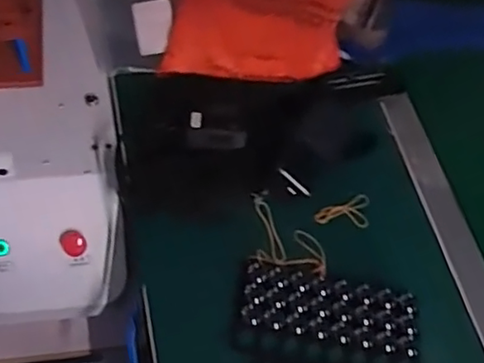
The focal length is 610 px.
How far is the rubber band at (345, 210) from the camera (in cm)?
73.9
